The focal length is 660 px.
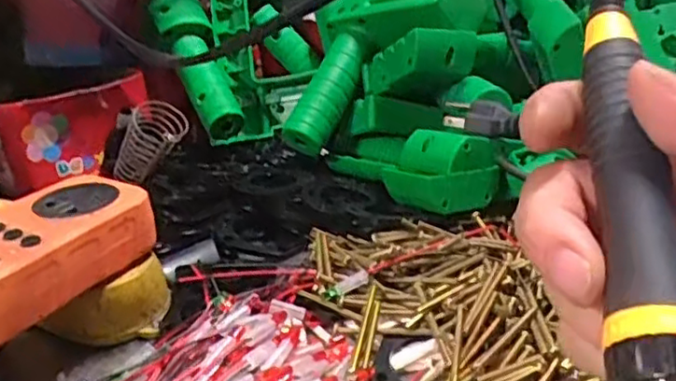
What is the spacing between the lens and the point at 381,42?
19.52 inches

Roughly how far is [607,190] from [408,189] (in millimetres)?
245

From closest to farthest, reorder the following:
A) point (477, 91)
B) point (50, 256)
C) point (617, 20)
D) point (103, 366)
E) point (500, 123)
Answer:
point (617, 20) < point (50, 256) < point (103, 366) < point (500, 123) < point (477, 91)

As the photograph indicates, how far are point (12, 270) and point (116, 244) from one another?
0.176 ft

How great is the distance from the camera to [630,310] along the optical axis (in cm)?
14.9

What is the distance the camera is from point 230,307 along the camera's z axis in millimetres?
334

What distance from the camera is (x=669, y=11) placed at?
573mm

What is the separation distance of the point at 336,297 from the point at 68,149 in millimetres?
305

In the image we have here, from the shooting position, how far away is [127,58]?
622 millimetres

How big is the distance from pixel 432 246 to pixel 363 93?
0.530 ft

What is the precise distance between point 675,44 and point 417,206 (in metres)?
0.30

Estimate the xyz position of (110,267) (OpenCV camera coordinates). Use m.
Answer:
(-0.112, 0.038, 0.327)

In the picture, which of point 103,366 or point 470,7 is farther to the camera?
point 470,7

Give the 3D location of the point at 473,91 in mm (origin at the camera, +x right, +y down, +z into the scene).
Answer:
(96, -70, 469)

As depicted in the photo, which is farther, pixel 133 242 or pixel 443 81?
pixel 443 81

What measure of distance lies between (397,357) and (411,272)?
0.190ft

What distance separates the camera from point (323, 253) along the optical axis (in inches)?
15.22

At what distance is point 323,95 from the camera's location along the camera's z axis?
1.561ft

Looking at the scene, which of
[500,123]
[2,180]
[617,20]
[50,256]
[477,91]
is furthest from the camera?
[2,180]

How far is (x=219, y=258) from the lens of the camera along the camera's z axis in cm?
42.2

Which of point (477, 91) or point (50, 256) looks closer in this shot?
point (50, 256)

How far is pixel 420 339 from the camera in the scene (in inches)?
12.76

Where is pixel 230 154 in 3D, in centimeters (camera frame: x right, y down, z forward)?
(-9.3, -3.1, 56.9)
